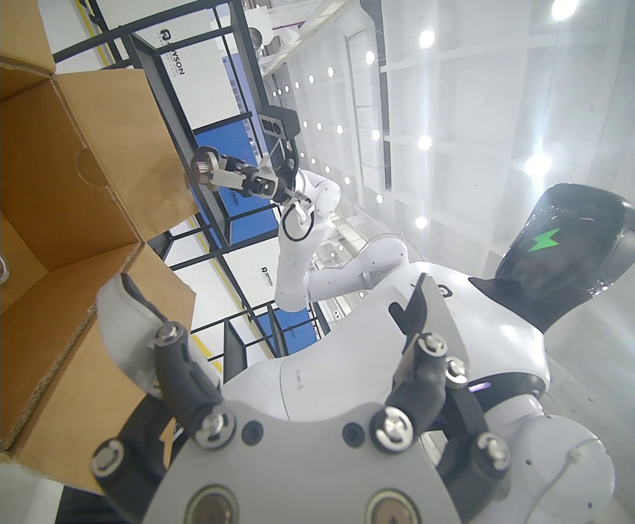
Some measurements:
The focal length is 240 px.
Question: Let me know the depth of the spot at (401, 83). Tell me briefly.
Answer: That's 409 cm.

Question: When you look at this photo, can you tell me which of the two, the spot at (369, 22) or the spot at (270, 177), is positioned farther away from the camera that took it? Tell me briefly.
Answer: The more distant is the spot at (369, 22).

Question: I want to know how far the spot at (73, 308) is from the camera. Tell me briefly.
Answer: Maybe 23 cm.

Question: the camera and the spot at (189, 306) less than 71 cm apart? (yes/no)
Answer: Yes

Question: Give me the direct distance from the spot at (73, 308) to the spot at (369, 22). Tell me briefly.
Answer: I'd say 592 cm.

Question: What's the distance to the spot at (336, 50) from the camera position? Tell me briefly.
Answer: 489 cm from the camera.

